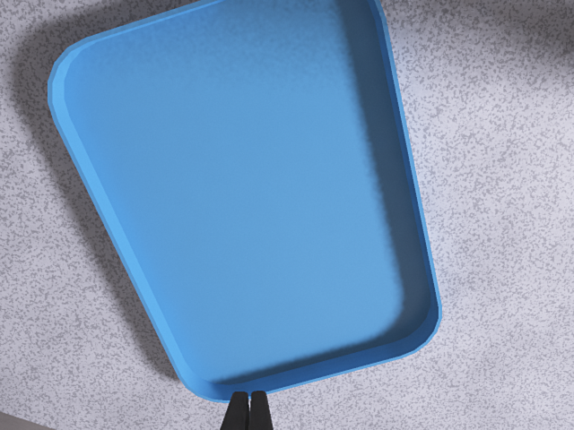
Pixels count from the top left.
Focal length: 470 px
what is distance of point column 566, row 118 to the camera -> 288mm
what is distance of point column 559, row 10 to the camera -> 264mm
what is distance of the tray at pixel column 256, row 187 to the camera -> 291mm
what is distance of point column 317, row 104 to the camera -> 274mm
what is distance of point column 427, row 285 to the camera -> 324mm
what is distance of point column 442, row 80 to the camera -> 275mm
